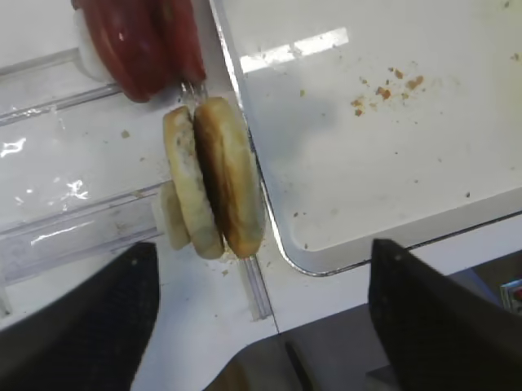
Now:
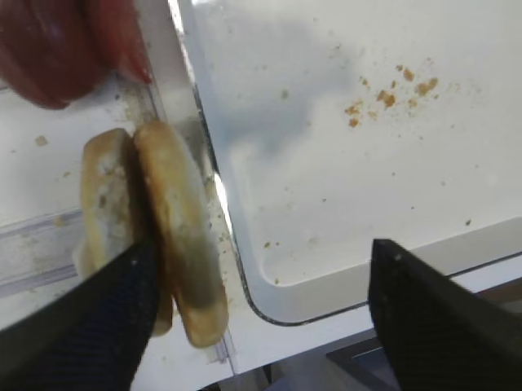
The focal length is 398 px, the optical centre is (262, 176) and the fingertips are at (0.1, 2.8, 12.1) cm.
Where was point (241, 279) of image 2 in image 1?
[277, 241]
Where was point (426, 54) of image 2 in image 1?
[411, 57]
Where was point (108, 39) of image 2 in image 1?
[179, 45]
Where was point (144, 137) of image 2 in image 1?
[203, 105]
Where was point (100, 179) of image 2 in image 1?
[177, 128]
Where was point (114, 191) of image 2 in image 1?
[186, 136]
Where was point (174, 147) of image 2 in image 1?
[225, 103]
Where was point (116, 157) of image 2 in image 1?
[186, 116]
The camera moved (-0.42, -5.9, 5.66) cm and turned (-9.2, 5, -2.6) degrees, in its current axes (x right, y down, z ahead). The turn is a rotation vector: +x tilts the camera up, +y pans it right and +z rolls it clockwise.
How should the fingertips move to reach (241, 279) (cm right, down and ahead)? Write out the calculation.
Match in image 1: (277, 241)
Lens distortion: small
Corrected for the turn = (277, 241) rotated by (9.2, -5, 2.6) degrees = (241, 176)
Shift in y = 176 − 279 = -103 px
Pixels from centre = 176 − 176 = 0 px
Depth = (focal length × move down − pixels from centre × move ahead) / shift = (398 × (-5.9) − 0 × 5.66) / (-103) = (-2348.2 − 0) / (-103) = -2348.2 / (-103) = 22.8 cm
Right of the camera = (x − centre x) × depth / focal length = (241 − 262) × 22.8 / 398 = -1.2 cm
Down from the camera = (y − centre y) × depth / focal length = (279 − 176) × 22.8 / 398 = 5.9 cm
Offset = (right, down, depth) − fingertips = (-1.2, 5.9, 22.8) − (0.1, 2.8, 12.1) = (-1.3, 3.1, 10.7) cm
Is that point where the fingertips would close? no
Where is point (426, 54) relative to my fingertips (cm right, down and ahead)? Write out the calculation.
Match in image 1: (411, 57)
Lens distortion: small
Corrected for the turn = (411, 57) rotated by (9.2, -5, 2.6) degrees = (387, -5)
Shift in y = -5 − 54 = -59 px
Pixels from centre = -5 − 176 = -181 px
Depth = (focal length × move down − pixels from centre × move ahead) / shift = (398 × (-5.9) − (-181) × 5.66) / (-59) = (-2348.2 − (-1024.46)) / (-59) = -1323.74 / (-59) = 22.4 cm
Right of the camera = (x − centre x) × depth / focal length = (426 − 262) × 22.4 / 398 = 9.2 cm
Down from the camera = (y − centre y) × depth / focal length = (54 − 176) × 22.4 / 398 = -6.9 cm
Offset = (right, down, depth) − fingertips = (9.2, -6.9, 22.4) − (0.1, 2.8, 12.1) = (9.1, -9.7, 10.3) cm
Is that point where the fingertips would close? no
